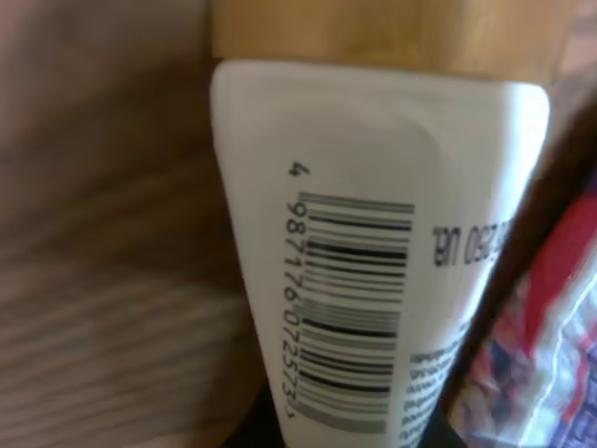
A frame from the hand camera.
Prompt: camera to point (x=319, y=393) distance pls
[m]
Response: 0.064 m.

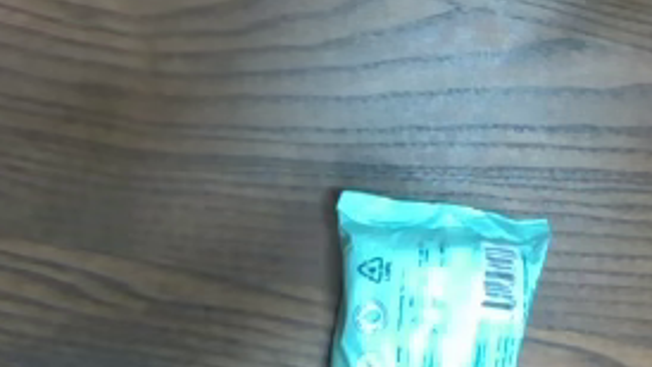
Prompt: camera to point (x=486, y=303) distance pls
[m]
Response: 0.283 m.

